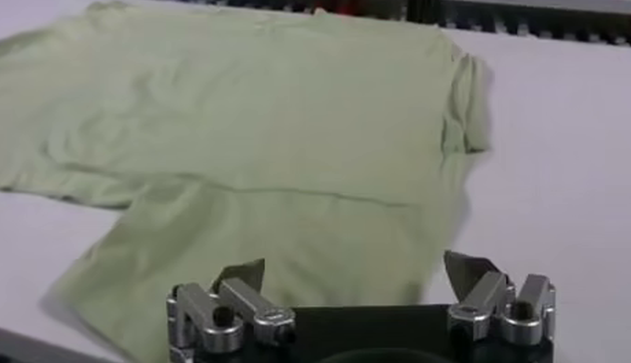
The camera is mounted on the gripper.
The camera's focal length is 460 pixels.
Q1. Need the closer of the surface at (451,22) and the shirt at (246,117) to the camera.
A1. the shirt at (246,117)

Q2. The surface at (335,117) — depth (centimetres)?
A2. roughly 42.9 cm

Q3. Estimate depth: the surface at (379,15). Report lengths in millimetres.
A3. roughly 1532 mm

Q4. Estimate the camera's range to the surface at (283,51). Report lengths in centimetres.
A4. roughly 54.8 cm

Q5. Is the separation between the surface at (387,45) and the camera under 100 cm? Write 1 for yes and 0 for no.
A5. 1

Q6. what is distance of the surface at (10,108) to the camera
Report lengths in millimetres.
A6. roughly 443 mm

